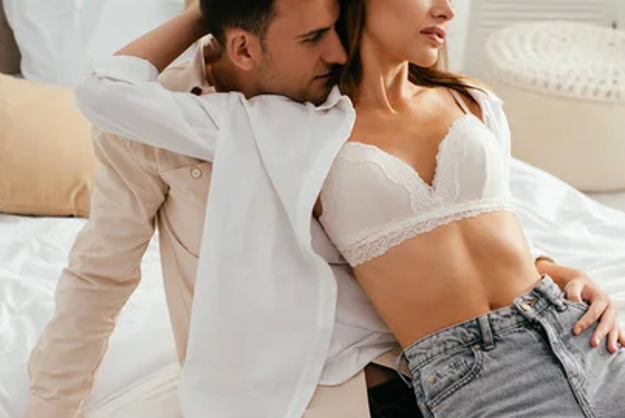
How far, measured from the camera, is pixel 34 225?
212 centimetres

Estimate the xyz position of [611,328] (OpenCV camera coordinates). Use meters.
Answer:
(0.43, 0.17, 1.42)

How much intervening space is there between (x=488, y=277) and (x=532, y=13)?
283 centimetres

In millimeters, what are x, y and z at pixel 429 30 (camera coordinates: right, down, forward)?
(172, -263, 1465)

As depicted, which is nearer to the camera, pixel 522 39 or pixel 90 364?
pixel 90 364

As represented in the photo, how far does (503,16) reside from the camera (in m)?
4.01

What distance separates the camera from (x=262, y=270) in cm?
137

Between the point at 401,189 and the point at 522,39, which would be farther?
the point at 522,39

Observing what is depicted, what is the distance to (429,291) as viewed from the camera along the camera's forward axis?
1.37 meters

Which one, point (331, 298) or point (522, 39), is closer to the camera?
point (331, 298)

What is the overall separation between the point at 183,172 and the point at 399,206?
1.02 feet

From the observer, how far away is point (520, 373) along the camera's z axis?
1.31 metres

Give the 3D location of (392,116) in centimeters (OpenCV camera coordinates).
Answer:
(12, -14, 151)

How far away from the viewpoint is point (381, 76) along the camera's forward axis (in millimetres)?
1520

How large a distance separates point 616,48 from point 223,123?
7.95 feet

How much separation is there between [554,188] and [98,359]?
46.5 inches

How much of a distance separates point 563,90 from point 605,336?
1.87m

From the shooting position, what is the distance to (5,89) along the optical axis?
2.23m

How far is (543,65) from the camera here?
327 cm

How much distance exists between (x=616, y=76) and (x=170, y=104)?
2.21 metres

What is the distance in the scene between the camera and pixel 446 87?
5.38ft
